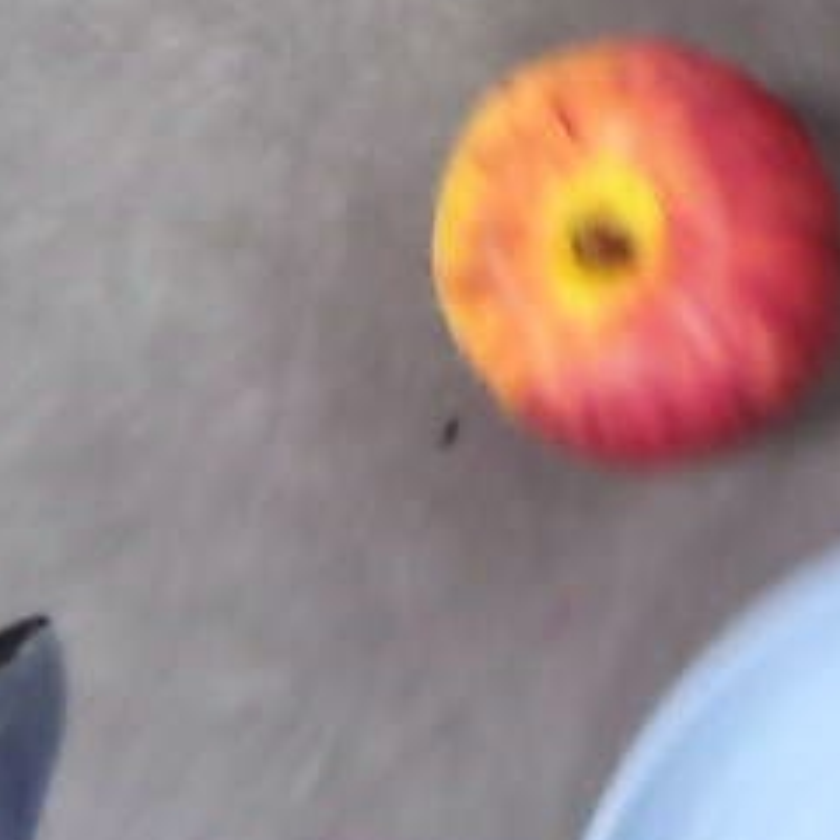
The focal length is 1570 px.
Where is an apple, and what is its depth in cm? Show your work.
Pixel: (642, 257)
Opposite edges: (637, 40), (637, 463)
Span in the image = 463 - 40 = 423 px
Real span ≈ 7.1 cm
Depth = focal length × real span / span in the image = 1570 × 7.1 / 423 = 26.4 cm
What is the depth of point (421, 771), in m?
0.30
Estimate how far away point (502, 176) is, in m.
0.26
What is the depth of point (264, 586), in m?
0.32
